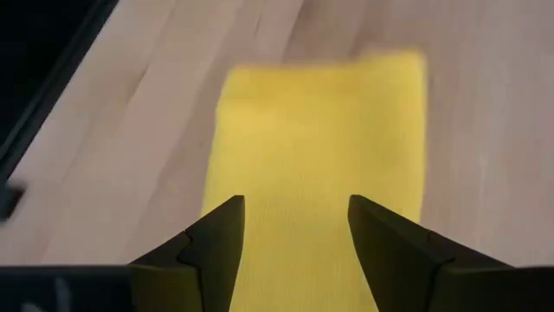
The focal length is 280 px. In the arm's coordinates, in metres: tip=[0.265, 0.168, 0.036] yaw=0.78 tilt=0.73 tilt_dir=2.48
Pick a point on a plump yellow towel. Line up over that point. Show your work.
Plump yellow towel: pixel (320, 138)
Spot straight below the gripper: (304, 220)
Error right in the picture: about 0.011 m
Error up in the picture: about 0.045 m
Picture right, in the arm's axes = (cos(yaw), sin(yaw)) = (cos(0.78), sin(0.78)) = (0.711, 0.703)
Picture up, in the arm's axes = (-sin(yaw), cos(yaw)) = (-0.703, 0.711)
Move = error right * picture right + error up * picture up = 0.011 * (0.711, 0.703) + 0.045 * (-0.703, 0.711) = (-0.024, 0.040) m
Target = tip + move = (0.265, 0.168) + (-0.024, 0.040) = (0.241, 0.208) m
Length of the move = sqrt((-0.024)^2 + 0.040^2) = 0.047 m
Lined up to begin with (within 0.02 m)? 0.047 >= 0.02, so no
